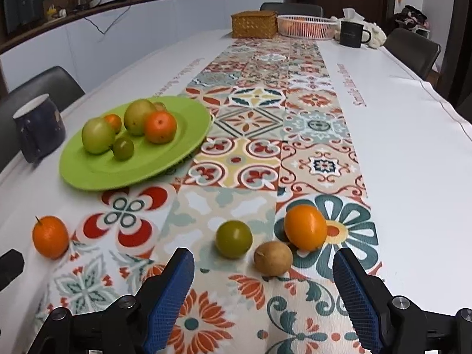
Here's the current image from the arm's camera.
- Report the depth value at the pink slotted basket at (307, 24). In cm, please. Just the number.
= 80.8
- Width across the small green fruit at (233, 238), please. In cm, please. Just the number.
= 2.9
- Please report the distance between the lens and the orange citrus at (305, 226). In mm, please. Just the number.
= 184
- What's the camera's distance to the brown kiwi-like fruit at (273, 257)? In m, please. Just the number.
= 0.169
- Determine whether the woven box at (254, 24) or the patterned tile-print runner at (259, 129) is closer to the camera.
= patterned tile-print runner
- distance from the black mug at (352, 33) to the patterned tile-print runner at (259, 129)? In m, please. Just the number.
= 0.719
